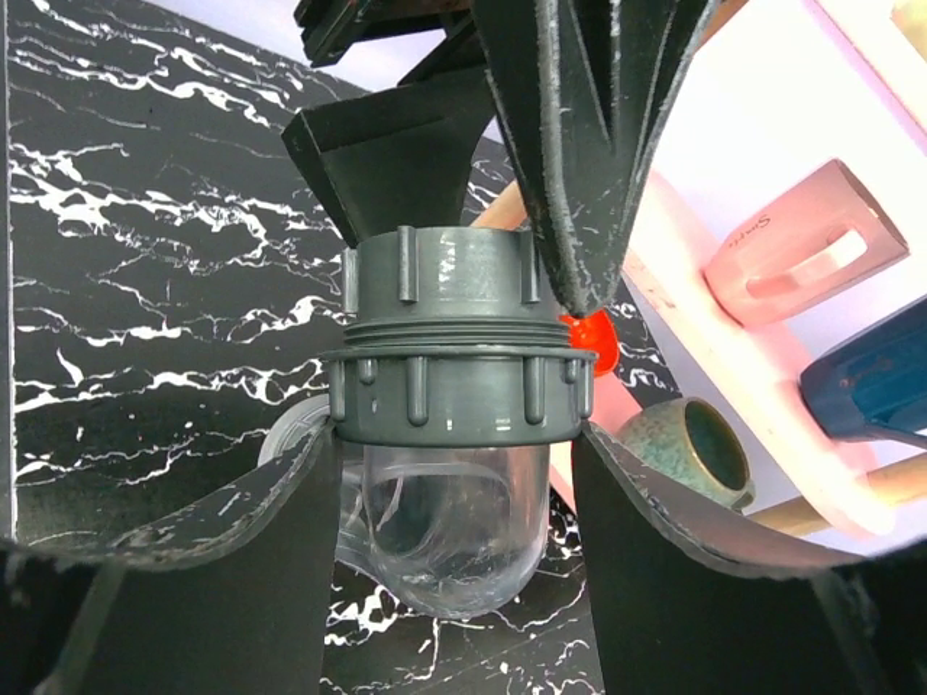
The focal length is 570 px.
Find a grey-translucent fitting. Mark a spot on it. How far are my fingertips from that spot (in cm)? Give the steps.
Where the fingertips would meet: pixel (462, 427), depth ≈ 14.9 cm
Grey-translucent fitting: pixel (458, 358), depth ≈ 11.5 cm
Ahead = object depth - fingertip depth = 11.5 - 14.9 = -3.4 cm
Right of the fingertips ≈ 0.0 cm
Down from the fingertips ≈ -1.8 cm
Distance = √(ahead² + right² + down²) = √((-3.4)² + 0.0² + (-1.8)²) = 3.8 cm
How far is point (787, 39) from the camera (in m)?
0.660
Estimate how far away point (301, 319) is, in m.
0.424
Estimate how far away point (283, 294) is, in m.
0.425
